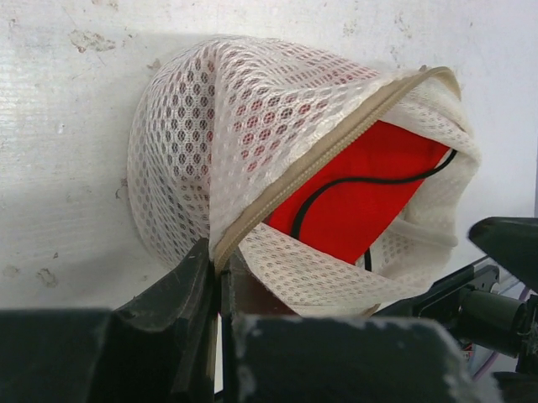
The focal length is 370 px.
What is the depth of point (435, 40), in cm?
36.3
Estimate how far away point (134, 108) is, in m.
0.201
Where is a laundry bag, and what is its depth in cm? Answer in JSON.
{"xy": [303, 155], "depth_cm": 11.1}
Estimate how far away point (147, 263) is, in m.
0.214
